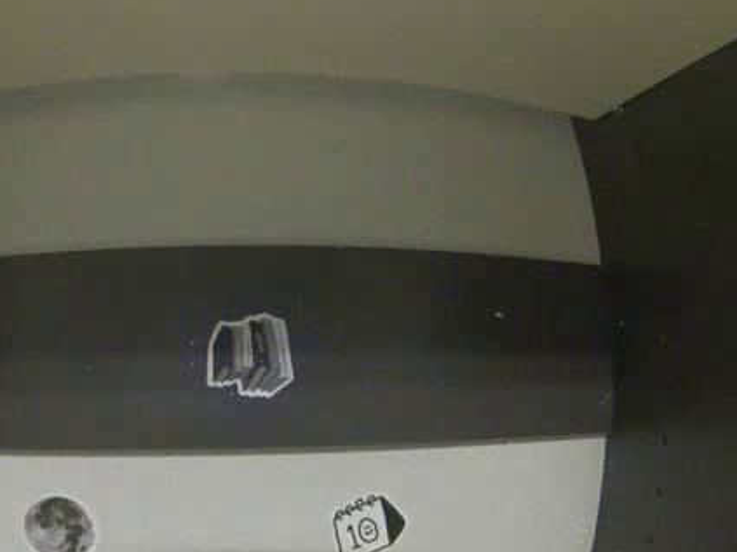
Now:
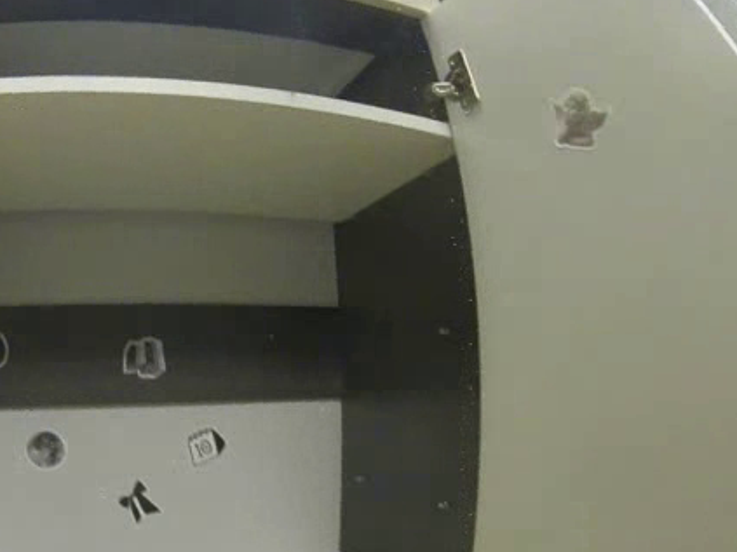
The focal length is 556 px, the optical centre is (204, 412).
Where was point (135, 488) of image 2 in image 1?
hidden
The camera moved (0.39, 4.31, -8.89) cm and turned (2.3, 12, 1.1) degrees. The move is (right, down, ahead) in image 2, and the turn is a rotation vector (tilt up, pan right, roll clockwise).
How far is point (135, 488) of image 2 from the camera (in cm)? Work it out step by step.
Same point in image 1: hidden, so can't triangulate
Depth ≈ 54.1 cm
